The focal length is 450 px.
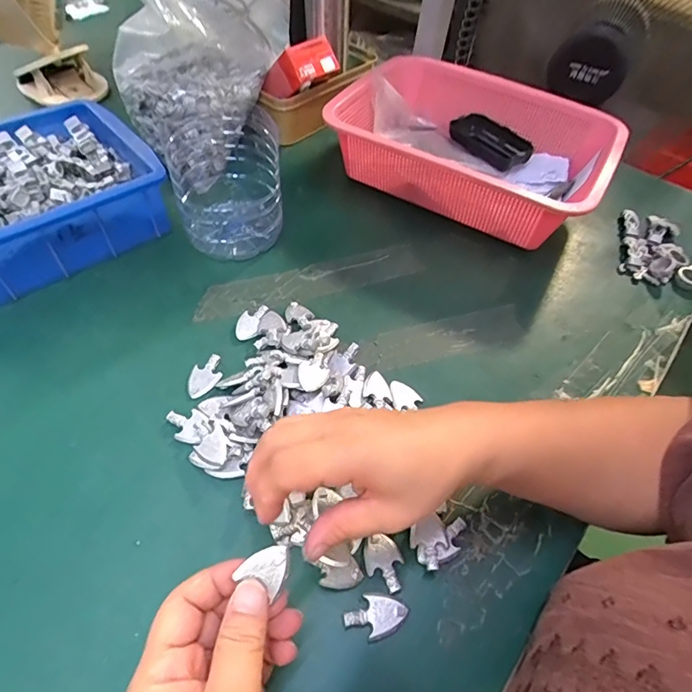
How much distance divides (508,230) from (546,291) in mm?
75

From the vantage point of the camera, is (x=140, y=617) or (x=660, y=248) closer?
(x=140, y=617)

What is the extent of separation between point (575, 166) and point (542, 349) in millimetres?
299

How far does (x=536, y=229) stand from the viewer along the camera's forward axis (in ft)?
1.494

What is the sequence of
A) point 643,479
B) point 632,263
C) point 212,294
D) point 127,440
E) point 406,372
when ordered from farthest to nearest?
point 632,263, point 212,294, point 406,372, point 127,440, point 643,479

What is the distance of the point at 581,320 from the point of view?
44.8 centimetres

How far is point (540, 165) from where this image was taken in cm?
54.7

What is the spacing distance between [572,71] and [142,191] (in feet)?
1.896

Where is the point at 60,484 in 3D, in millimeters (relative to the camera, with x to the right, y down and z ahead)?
(-202, 98, 320)

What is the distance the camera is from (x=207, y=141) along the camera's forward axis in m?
0.514

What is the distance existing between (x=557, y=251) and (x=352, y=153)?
255 millimetres

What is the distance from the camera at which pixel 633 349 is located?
1.429 feet

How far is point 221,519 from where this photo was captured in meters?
0.309

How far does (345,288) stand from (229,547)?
0.254 metres

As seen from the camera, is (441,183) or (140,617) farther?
(441,183)

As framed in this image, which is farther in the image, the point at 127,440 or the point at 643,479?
the point at 127,440

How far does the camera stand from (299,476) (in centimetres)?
22.6

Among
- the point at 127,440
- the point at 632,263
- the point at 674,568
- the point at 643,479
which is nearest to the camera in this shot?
the point at 674,568

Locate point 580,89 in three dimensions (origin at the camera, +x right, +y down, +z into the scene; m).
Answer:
(0.337, -0.369, 0.650)

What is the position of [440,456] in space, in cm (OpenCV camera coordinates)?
(5.0, 5.8, 23.9)

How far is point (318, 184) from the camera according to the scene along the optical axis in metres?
0.548

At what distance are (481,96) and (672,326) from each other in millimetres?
362

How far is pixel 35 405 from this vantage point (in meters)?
0.350
